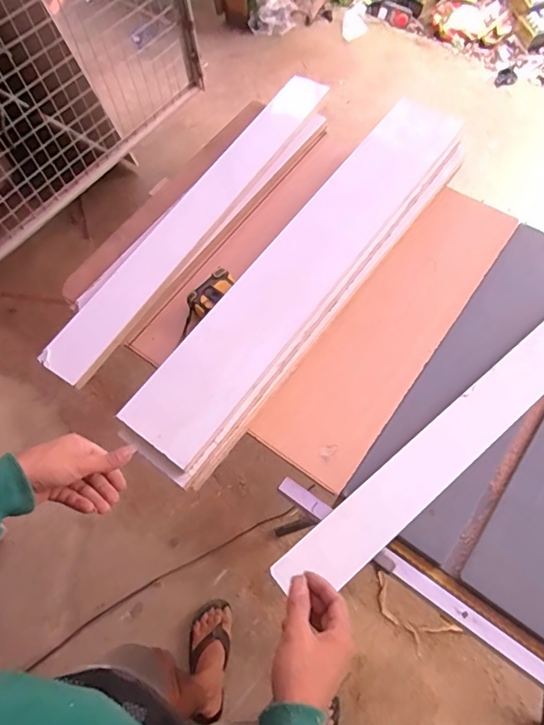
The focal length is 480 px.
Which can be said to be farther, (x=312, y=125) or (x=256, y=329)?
(x=312, y=125)

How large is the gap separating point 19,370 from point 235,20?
2.022 metres

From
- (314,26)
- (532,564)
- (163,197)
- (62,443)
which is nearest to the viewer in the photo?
(62,443)

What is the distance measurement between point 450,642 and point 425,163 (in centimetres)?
122.3

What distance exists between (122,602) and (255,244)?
103.2 cm

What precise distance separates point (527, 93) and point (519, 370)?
2063 millimetres

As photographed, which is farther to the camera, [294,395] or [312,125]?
[312,125]

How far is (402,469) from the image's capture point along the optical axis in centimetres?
64.1

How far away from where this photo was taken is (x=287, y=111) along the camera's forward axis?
2.946 feet

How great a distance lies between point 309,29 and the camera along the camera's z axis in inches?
91.54

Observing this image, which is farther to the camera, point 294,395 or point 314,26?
point 314,26

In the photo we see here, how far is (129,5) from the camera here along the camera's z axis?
163.4 centimetres

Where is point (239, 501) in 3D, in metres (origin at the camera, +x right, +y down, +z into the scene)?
(-0.102, 0.431, 1.480)

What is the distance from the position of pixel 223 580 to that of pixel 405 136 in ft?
3.888

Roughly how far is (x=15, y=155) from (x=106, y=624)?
1463 mm

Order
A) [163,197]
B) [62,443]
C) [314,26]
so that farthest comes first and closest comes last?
[314,26] → [163,197] → [62,443]

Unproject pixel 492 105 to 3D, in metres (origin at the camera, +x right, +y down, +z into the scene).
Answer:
(0.962, -1.125, 2.078)

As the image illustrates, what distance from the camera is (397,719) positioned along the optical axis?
1181mm

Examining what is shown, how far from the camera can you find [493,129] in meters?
2.019

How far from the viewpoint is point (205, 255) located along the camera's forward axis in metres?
0.811

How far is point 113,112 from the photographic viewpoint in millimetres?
1995

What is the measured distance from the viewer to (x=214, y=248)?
2.686 feet

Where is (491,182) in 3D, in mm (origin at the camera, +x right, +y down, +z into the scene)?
(871, -713, 1887)
